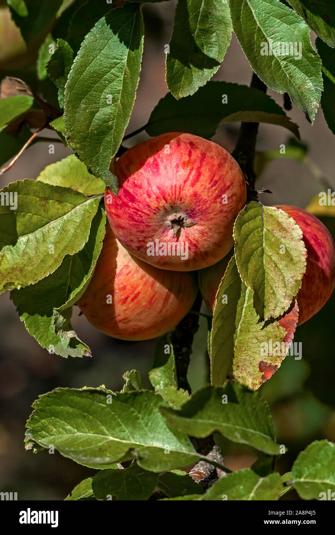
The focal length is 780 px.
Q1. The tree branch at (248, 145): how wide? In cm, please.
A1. 1.2 cm.

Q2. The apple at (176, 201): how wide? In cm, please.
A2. 6.9 cm.

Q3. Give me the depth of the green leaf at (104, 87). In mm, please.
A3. 389 mm.

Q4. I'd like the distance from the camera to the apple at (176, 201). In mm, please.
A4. 395 mm.

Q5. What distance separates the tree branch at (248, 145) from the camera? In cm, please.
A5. 49.6 cm.

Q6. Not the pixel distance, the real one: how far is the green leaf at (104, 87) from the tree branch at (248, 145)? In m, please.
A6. 0.136 m.

